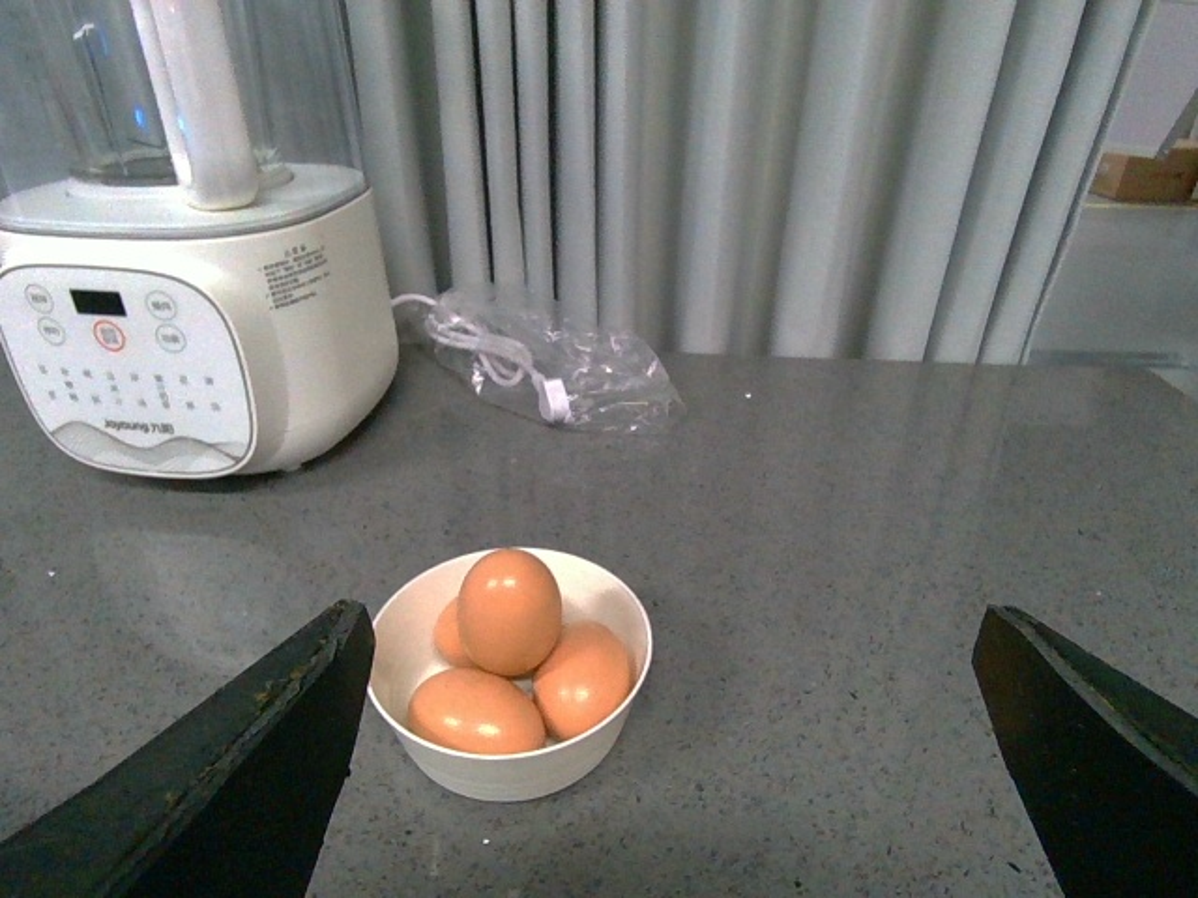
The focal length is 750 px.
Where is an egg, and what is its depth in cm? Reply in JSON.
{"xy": [510, 610], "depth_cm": 29.7}
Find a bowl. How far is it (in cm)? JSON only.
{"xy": [508, 767], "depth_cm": 27.5}
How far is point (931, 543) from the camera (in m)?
0.454
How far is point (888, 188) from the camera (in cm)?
64.9
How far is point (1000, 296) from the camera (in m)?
0.676
